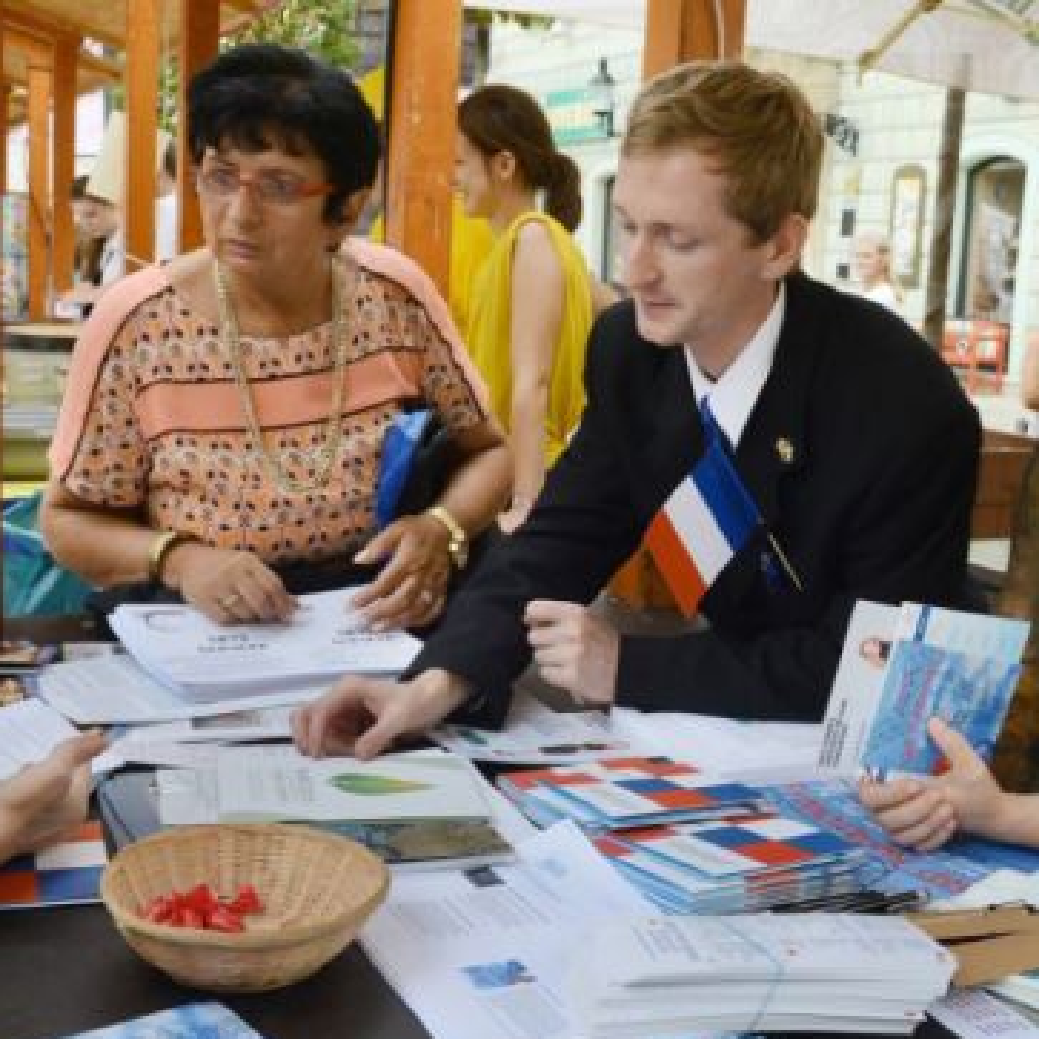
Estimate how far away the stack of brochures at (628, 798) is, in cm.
170.3
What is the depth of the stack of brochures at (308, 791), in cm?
161.1
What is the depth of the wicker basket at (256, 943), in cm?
134.5
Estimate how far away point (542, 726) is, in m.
1.99
